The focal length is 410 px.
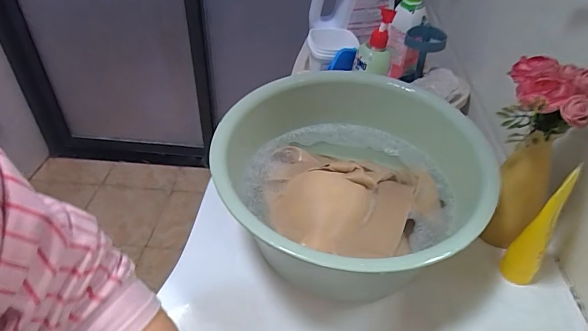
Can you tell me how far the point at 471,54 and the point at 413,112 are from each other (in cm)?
43.7

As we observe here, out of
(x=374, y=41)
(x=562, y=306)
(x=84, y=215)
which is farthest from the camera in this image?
(x=374, y=41)

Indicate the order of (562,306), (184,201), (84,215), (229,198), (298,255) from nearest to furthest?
(84,215) < (298,255) < (229,198) < (562,306) < (184,201)

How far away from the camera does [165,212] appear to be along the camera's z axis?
176.9cm

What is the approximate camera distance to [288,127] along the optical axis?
1.911ft

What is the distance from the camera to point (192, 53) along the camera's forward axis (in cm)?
174.3

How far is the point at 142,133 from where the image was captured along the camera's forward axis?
6.670 feet

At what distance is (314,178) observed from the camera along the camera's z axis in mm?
503

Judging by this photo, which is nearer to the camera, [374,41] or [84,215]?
[84,215]

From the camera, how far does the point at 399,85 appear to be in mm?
555

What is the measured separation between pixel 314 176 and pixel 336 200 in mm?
47

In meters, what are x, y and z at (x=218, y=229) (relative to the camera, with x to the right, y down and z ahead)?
(-0.089, 0.076, 0.494)

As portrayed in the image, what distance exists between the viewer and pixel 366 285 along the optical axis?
0.463 metres

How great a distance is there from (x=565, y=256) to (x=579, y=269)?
0.026 metres

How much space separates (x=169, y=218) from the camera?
1.741 meters

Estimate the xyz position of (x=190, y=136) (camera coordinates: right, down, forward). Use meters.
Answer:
(-0.495, -0.138, 1.991)

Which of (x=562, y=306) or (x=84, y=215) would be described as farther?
(x=562, y=306)

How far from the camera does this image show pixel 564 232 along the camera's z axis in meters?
0.478

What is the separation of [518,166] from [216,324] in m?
0.380

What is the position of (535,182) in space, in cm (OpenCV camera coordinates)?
(26.6, 1.9, 44.4)

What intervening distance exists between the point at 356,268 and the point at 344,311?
0.140 m

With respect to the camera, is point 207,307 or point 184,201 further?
point 184,201

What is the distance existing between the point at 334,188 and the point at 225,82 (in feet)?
4.629
